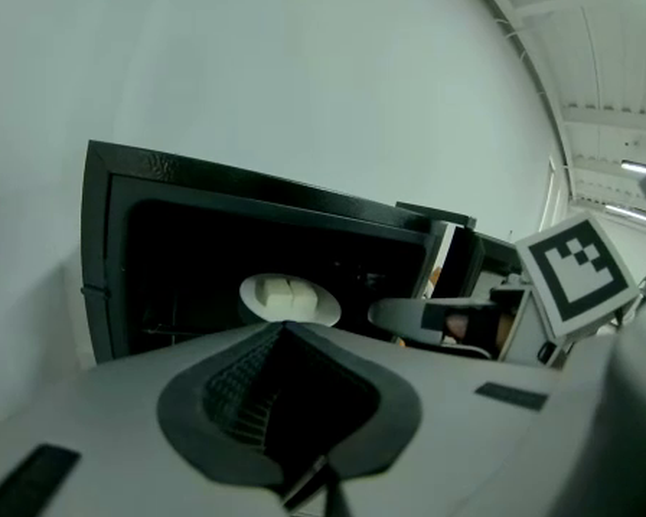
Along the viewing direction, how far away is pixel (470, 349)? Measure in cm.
13.2
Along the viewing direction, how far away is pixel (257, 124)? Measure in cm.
50.9
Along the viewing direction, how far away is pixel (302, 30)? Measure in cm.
44.5
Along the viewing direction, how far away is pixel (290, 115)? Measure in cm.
54.3
